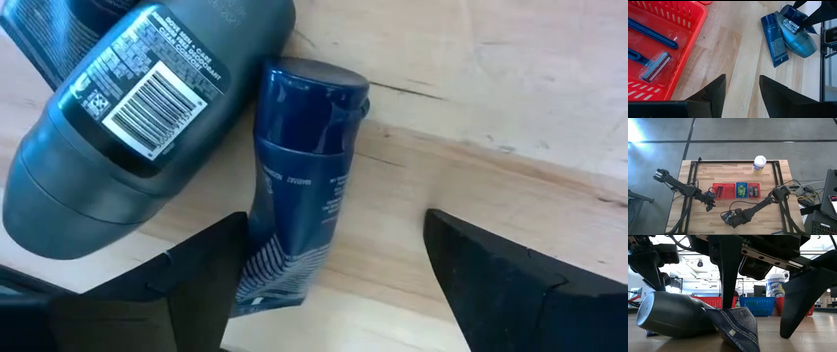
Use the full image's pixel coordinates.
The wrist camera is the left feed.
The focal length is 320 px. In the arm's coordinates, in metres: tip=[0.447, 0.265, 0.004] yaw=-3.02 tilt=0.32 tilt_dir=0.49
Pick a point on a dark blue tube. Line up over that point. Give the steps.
Dark blue tube: at (298, 186)
Where the gripper would land: (348, 215)
Gap right in the image: about -0.009 m
Gap up in the image: about 0.025 m
Image right, in the arm's axes = (cos(yaw), sin(yaw)) = (cos(-3.02), sin(-3.02)) = (-0.993, -0.121)
Image up, in the arm's axes = (-sin(yaw), cos(yaw)) = (0.121, -0.993)
Move = gap right * image right + gap up * image up = -0.009 * (-0.993, -0.121) + 0.025 * (0.121, -0.993) = (0.012, -0.024) m
Goal = tip + move = (0.447, 0.265) + (0.012, -0.024) = (0.459, 0.241) m
Distance to move = sqrt(0.012^2 + (-0.024)^2) = 0.027 m
Lined up before moving (within 0.02 m)? 0.027 >= 0.02, so no
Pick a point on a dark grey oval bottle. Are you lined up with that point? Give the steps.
Dark grey oval bottle: at (137, 116)
Where the gripper would land: (348, 215)
Gap right in the image: about -0.050 m
Gap up in the image: about 0.042 m
Image right, in the arm's axes = (cos(yaw), sin(yaw)) = (cos(-3.02), sin(-3.02)) = (-0.993, -0.121)
Image up, in the arm's axes = (-sin(yaw), cos(yaw)) = (0.121, -0.993)
Move = gap right * image right + gap up * image up = -0.050 * (-0.993, -0.121) + 0.042 * (0.121, -0.993) = (0.055, -0.036) m
Goal = tip + move = (0.447, 0.265) + (0.055, -0.036) = (0.502, 0.229) m
Distance to move = sqrt(0.055^2 + (-0.036)^2) = 0.066 m
Lined up (within 0.02 m)? 0.066 >= 0.02, so no
